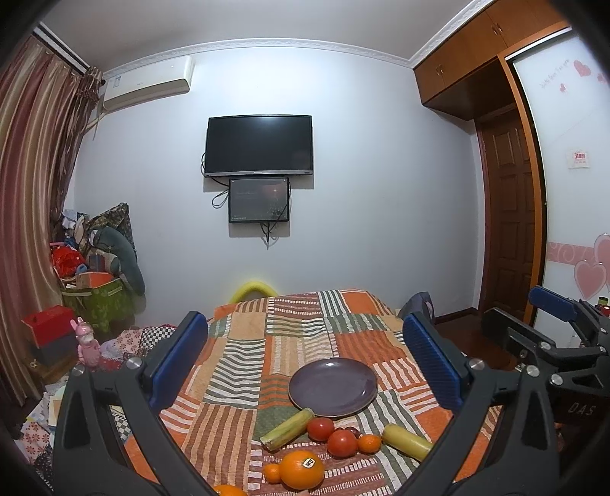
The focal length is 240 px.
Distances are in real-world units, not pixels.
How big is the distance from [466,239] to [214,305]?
2.261 meters

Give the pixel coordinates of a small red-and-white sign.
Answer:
(580, 157)

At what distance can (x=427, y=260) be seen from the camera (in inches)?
70.85

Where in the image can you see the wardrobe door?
[564,126]

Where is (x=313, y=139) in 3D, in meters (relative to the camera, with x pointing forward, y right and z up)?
(1.559, 0.056, 0.760)

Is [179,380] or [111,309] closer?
[179,380]

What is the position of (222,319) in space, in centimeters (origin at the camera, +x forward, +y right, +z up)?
(74.0, -28.4, -25.3)

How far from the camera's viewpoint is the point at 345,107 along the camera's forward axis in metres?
1.573

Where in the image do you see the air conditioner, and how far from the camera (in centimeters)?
(146, 82), 115.5 centimeters

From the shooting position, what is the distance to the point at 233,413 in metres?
0.364

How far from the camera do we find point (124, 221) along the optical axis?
51.93 inches

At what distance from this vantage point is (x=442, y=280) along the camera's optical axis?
6.076ft

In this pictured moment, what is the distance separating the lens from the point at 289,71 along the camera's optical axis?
4.837ft

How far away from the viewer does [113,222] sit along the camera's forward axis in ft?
4.099

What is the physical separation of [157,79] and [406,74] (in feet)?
7.099

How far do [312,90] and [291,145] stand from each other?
544mm

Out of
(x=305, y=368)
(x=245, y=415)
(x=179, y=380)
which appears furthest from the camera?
(x=305, y=368)

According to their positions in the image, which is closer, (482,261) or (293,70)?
(293,70)

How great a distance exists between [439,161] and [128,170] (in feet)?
8.486

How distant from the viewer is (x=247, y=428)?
0.324m
